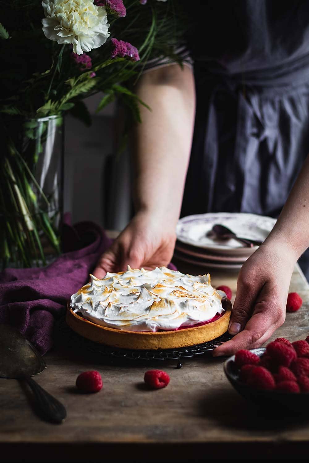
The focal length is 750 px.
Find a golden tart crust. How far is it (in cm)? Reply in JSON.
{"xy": [150, 336], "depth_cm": 81.9}
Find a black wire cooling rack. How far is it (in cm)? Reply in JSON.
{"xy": [136, 354], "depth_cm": 82.8}
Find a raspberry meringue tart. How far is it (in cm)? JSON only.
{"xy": [150, 309], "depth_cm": 84.3}
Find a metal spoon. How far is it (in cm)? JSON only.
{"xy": [230, 234], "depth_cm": 120.1}
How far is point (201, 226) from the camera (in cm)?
125.9
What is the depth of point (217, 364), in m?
0.839
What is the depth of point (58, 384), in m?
0.797
